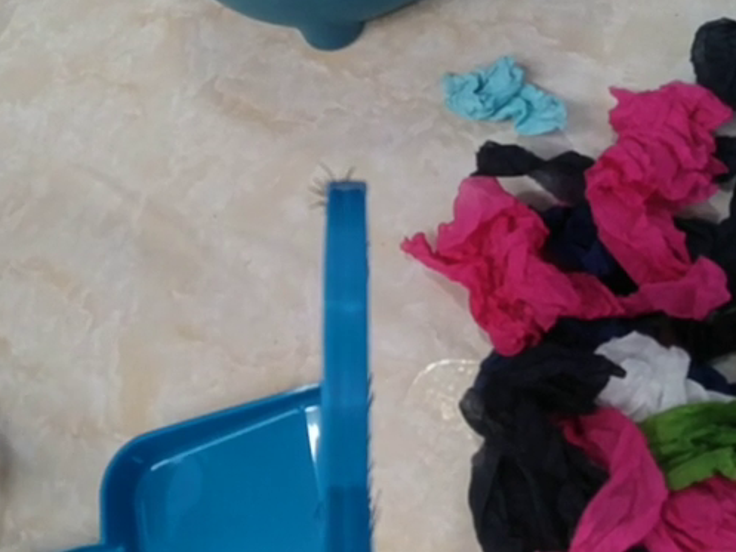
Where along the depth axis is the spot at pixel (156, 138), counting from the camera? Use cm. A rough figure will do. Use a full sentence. From the lens, the spot at pixel (156, 138) is about 44 centimetres away.
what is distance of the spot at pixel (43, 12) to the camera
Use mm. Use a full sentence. The camera is separated from the spot at pixel (43, 12) by 513 millimetres.
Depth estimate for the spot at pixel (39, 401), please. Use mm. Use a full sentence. The range from the camera to the spot at pixel (39, 401) is 382 millimetres.
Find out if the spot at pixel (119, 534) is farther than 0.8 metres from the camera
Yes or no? no
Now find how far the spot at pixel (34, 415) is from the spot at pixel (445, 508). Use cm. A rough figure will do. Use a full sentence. The actual distance between the spot at pixel (445, 508) and the spot at pixel (34, 415) is close to 22 centimetres.
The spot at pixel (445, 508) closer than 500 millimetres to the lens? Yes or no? yes
